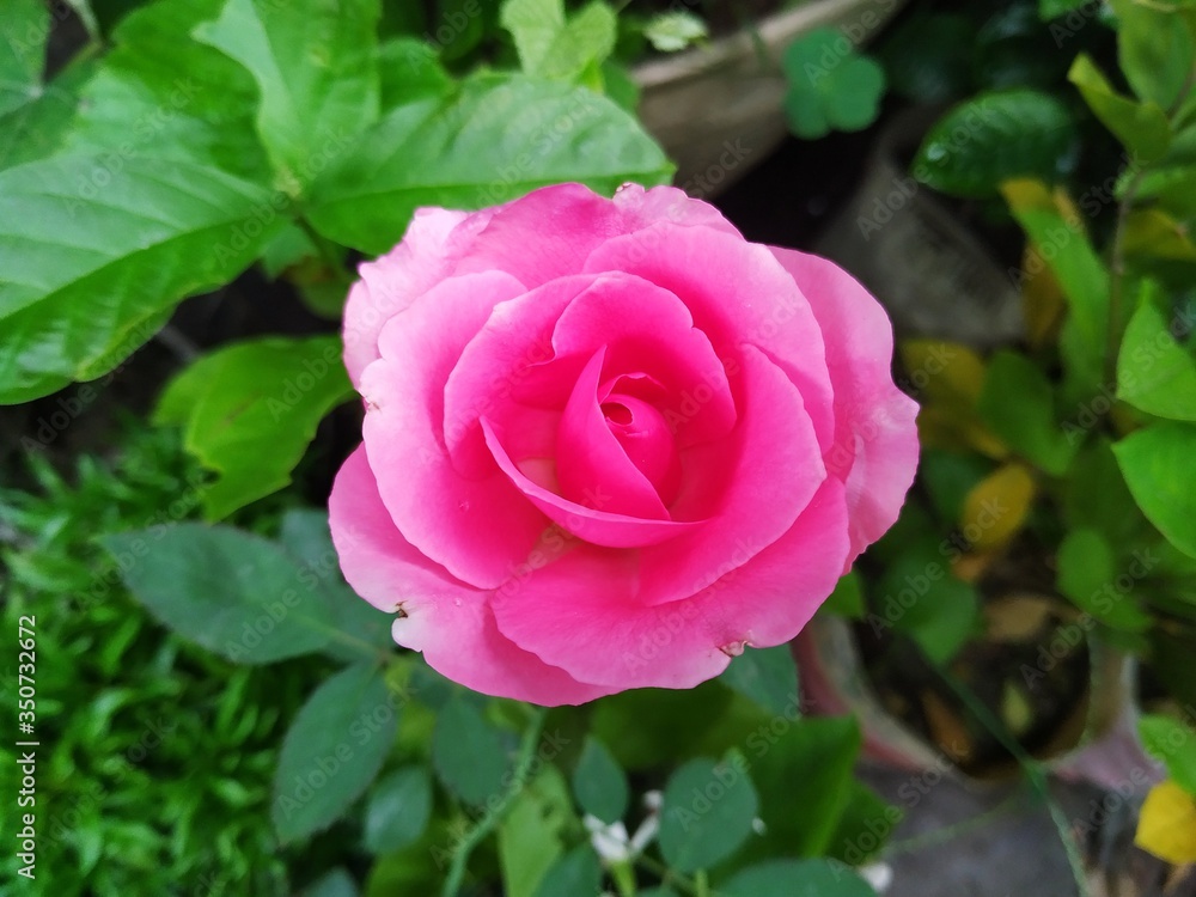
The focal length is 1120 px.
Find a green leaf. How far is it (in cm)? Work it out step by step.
Location: (477, 154)
Opposite edges: (312, 197), (632, 122)
Size in pixels = √((632 − 312)² + (197 − 122)²) = 329 px
Physical size ≈ 6.4 cm
Distance from the camera = focal length × physical size / size in pixels = 1120 × 6.4 / 329 = 21.8 cm
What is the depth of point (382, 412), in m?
0.174
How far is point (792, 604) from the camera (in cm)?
16.9
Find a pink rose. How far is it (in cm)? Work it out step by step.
Location: (611, 443)
Opposite edges: (343, 467), (913, 409)
Size in pixels = √((913 − 343)² + (467 − 409)²) = 573 px
Physical size ≈ 9.1 cm
Distance from the camera = focal length × physical size / size in pixels = 1120 × 9.1 / 573 = 17.8 cm
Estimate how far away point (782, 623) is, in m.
0.170
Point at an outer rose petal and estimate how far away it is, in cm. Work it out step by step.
Location: (685, 628)
Opposite edges: (513, 640), (841, 571)
Size in pixels = √((841 − 513)² + (640 − 571)²) = 335 px
Physical size ≈ 5.1 cm
Distance from the camera = focal length × physical size / size in pixels = 1120 × 5.1 / 335 = 17.1 cm
